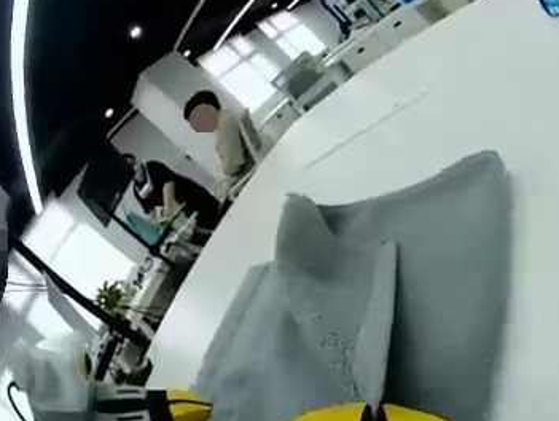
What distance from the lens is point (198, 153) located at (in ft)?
12.791

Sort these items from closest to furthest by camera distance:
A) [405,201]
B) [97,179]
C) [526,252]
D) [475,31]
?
[526,252], [405,201], [475,31], [97,179]

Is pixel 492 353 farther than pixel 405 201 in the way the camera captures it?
No

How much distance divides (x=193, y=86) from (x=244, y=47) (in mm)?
2041

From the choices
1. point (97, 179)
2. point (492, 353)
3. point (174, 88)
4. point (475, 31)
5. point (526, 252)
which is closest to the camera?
point (492, 353)

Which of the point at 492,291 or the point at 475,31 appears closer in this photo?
the point at 492,291

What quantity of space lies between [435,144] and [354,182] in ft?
0.390

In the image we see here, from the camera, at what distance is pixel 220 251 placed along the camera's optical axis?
758 mm

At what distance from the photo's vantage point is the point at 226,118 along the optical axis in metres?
2.063

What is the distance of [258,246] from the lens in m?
0.526

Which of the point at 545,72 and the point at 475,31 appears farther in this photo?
the point at 475,31

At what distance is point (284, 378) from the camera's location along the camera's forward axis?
0.714 ft

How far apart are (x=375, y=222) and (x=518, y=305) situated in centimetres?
12.0

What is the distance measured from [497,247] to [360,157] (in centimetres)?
30.7

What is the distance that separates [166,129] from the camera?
387.0 centimetres

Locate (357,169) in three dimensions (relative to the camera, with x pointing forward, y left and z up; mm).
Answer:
(421, -99, 53)

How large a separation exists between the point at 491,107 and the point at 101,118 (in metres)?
4.550

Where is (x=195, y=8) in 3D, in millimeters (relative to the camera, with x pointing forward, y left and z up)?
(3737, 1259, 2591)

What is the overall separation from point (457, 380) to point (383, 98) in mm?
564

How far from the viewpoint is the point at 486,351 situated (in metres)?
0.116

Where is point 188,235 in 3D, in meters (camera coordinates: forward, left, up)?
(2.094, 0.586, -0.145)

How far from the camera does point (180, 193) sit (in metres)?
2.383

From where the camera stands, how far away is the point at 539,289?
120 mm
